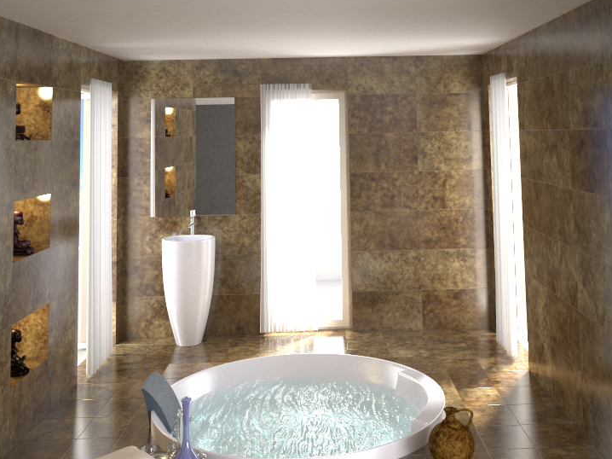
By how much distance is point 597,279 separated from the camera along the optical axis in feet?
13.6

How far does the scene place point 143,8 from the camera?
397 centimetres

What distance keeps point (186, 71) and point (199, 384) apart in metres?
2.87

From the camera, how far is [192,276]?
21.5 feet

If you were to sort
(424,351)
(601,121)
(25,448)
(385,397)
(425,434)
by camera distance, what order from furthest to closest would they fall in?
1. (424,351)
2. (385,397)
3. (25,448)
4. (425,434)
5. (601,121)

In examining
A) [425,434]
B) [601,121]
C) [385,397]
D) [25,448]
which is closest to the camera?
[601,121]

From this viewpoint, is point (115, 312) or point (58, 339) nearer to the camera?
point (58, 339)

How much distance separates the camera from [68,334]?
18.5 feet

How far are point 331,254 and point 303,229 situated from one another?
271cm

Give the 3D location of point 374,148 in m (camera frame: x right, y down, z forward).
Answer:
(0.63, -0.73, 6.80)

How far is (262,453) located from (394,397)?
113 centimetres

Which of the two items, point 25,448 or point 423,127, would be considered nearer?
point 25,448

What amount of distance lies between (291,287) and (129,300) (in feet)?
4.79

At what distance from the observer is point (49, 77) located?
195 inches

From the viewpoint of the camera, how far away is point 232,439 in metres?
4.55

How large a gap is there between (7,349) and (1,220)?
2.47 feet

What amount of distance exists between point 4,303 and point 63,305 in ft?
3.25

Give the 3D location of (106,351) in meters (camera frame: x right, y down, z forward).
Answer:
(-1.61, 0.94, 6.43)

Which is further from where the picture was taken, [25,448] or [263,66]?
[263,66]

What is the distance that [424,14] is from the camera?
4.29 m

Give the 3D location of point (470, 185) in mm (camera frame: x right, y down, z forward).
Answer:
(1522, -396, 6821)

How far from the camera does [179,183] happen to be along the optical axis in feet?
22.6

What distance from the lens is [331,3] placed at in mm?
3871
